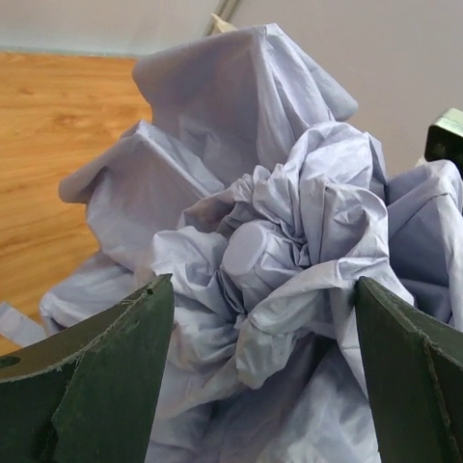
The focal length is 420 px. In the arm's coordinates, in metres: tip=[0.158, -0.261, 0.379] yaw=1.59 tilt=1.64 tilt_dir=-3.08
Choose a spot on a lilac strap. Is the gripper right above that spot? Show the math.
Lilac strap: at (11, 323)
Spot straight below the gripper: (241, 306)
Offset right in the image ≈ -0.094 m
Offset up in the image ≈ 0.143 m (measured in the arm's xy plane; from this camera angle, the point appears below the landing spot)
Image right, in the arm's axes = (cos(yaw), sin(yaw)) = (cos(1.59), sin(1.59)) = (-0.019, 1.000)
Image up, in the arm's axes = (-sin(yaw), cos(yaw)) = (-1.000, -0.019)
Move = offset right · image right + offset up · image up = -0.094 · (-0.019, 1.000) + 0.143 · (-1.000, -0.019) = (-0.141, -0.097) m
Target = tip + move = (0.158, -0.261) + (-0.141, -0.097) = (0.017, -0.358) m
Distance to move = √((-0.141)² + (-0.097)²) = 0.171 m
Lined up (within 0.02 m)? 0.171 ≥ 0.02, so no
